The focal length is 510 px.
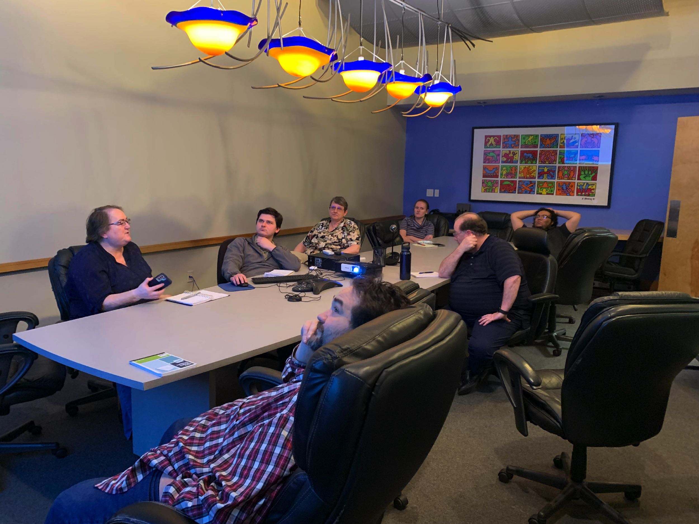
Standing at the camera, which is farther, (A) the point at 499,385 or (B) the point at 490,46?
(B) the point at 490,46

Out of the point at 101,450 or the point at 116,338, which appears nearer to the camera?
the point at 116,338

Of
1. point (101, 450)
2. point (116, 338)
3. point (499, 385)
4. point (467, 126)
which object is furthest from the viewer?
point (467, 126)

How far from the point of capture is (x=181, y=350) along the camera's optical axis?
2021mm

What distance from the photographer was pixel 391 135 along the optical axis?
24.9ft

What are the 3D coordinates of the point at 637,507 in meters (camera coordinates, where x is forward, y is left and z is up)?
(2.20, -1.25, -1.06)

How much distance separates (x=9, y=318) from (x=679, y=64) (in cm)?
674

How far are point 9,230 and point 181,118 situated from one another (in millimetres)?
1680

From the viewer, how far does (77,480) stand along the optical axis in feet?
7.56

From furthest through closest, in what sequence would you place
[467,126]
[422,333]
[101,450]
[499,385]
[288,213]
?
[467,126], [288,213], [499,385], [101,450], [422,333]

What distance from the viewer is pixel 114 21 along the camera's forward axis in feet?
12.4

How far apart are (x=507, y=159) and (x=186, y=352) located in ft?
20.4

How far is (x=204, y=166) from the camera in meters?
4.63

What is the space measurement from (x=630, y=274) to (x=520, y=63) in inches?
118

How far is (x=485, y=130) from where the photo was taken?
7309 mm

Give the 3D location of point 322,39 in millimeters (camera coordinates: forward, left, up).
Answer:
(5887, 317, 2581)

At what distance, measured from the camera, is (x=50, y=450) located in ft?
8.10

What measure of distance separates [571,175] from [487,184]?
1139 millimetres

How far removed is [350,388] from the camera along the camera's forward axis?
35.6 inches

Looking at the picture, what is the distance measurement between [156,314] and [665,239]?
5.73 m

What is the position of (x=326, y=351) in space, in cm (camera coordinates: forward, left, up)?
(96, 4, -17)

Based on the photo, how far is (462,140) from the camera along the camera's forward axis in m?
7.54

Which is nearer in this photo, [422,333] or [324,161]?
[422,333]
